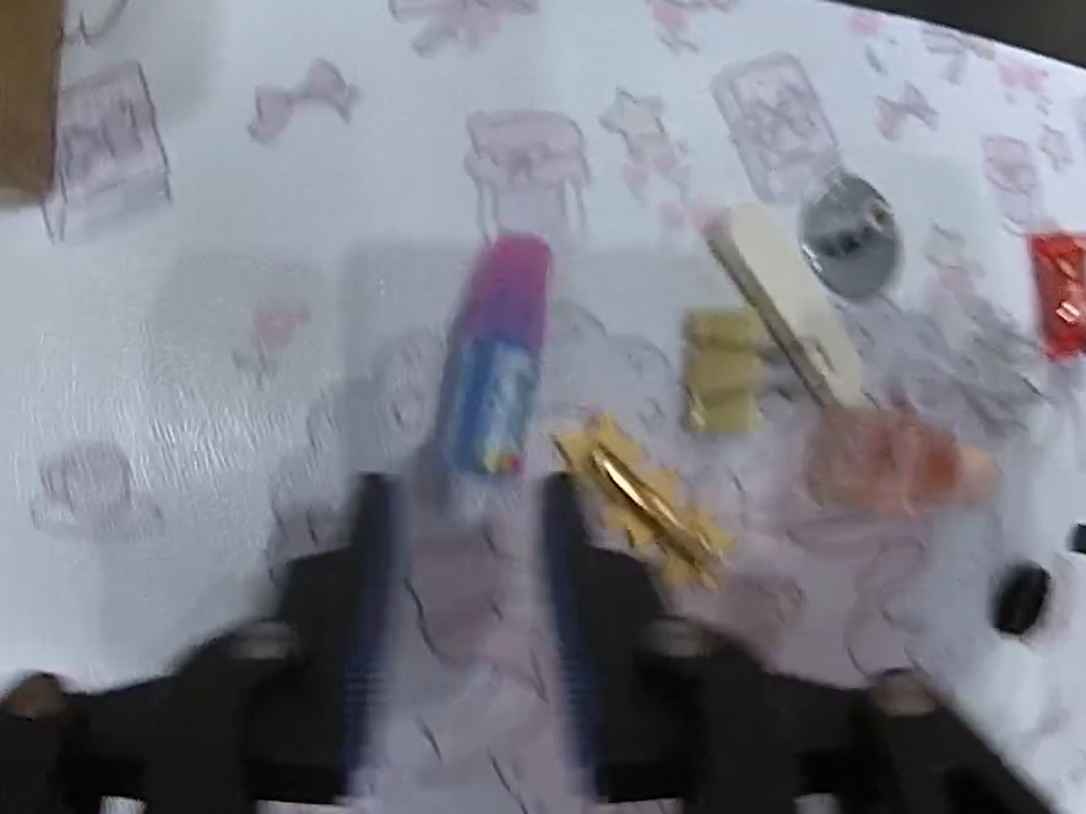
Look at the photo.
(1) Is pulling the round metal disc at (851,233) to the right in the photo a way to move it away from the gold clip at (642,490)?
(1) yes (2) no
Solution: (1) yes
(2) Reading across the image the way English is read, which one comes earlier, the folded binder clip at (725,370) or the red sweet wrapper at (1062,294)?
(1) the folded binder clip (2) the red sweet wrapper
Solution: (1) the folded binder clip
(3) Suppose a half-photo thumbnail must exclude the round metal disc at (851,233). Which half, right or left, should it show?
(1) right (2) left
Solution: (2) left
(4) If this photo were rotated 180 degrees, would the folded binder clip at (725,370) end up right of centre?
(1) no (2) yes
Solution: (1) no
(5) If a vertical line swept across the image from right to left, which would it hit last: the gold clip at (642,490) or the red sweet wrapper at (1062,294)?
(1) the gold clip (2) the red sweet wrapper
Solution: (1) the gold clip
